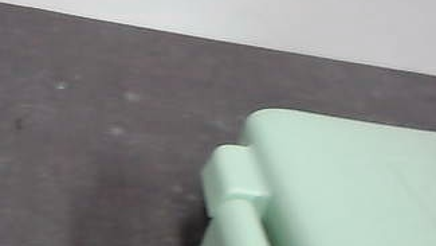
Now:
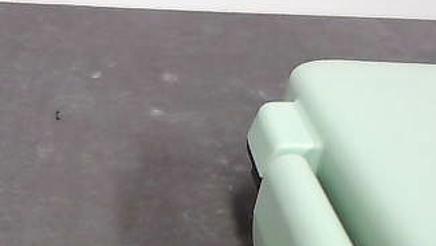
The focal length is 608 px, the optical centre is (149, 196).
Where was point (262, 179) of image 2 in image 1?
[211, 219]
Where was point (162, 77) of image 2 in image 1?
[126, 95]
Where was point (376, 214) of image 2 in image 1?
out of view
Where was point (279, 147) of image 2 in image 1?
[230, 191]
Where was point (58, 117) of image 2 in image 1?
[19, 126]
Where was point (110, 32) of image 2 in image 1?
[79, 43]
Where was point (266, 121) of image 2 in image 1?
[220, 163]
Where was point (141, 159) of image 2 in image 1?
[98, 178]
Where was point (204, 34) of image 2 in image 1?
[170, 56]
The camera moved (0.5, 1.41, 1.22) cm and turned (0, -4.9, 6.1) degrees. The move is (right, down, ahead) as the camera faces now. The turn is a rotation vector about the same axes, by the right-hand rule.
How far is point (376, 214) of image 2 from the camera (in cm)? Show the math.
In image 1: out of view, so can't triangulate
Depth by eye ≈ 22.4 cm
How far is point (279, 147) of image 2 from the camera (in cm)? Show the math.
In image 1: (230, 191)
Lens distortion: small
With the camera's turn undone = (230, 191) rotated by (0, 4.9, -6.1) degrees = (283, 179)
Parallax in y = 179 − 147 = 32 px
Pixels from centre = 179 − 196 = -17 px
Depth = (focal length × move down − pixels from centre × move ahead) / parallax = (608 × 1.41 − (-17) × 1.22) / 32 = (857.28 − (-20.74)) / 32 = 878.02 / 32 = 27.4 cm
